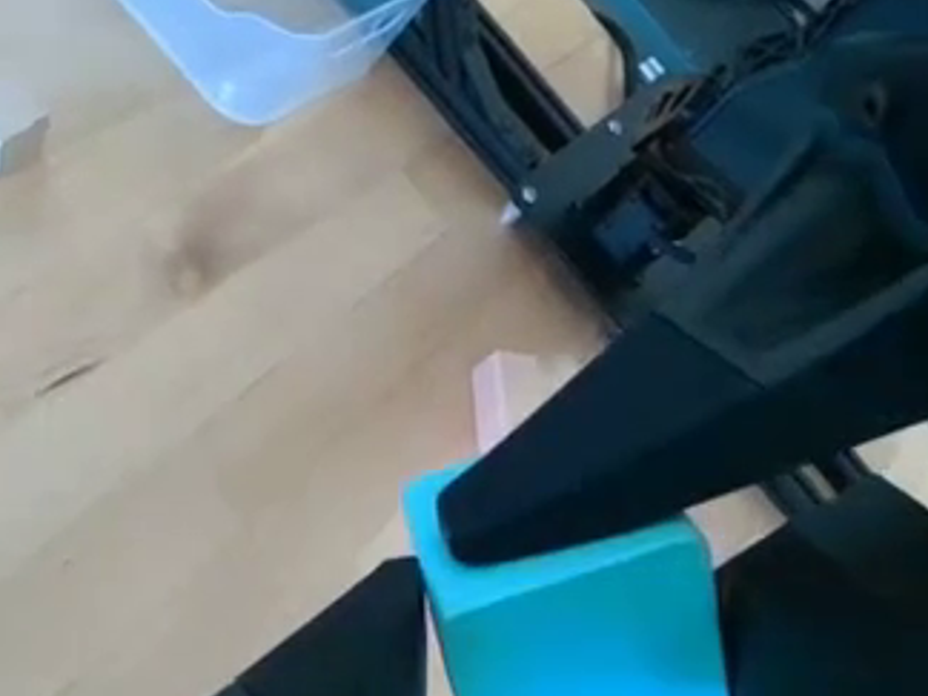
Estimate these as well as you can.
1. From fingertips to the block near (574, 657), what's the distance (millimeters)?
Roughly 6 mm
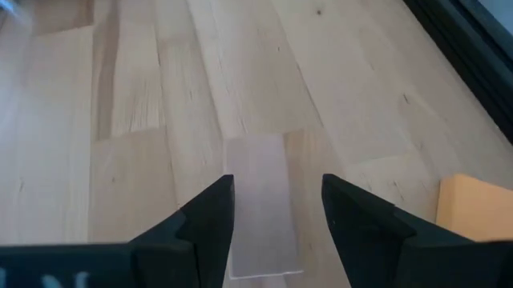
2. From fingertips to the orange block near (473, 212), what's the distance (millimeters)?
Roughly 93 mm
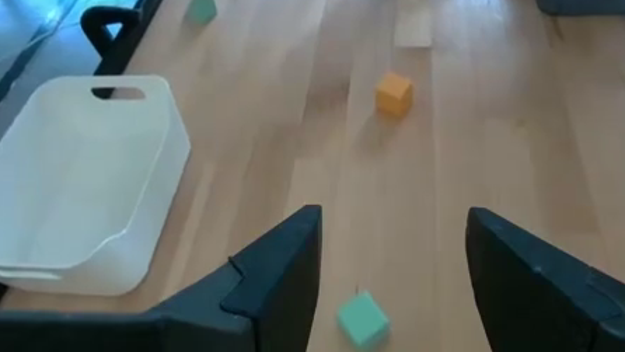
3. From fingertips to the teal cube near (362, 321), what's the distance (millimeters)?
Roughly 257 mm
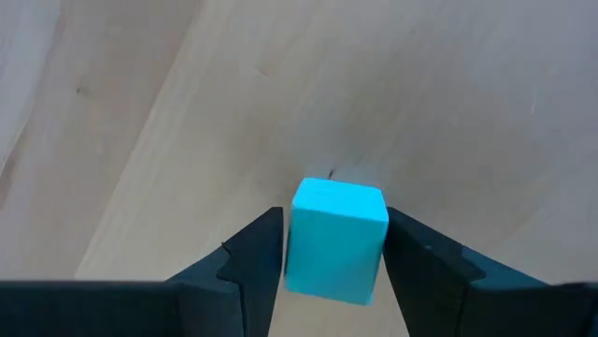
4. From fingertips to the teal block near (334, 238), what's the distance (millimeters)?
Roughly 17 mm
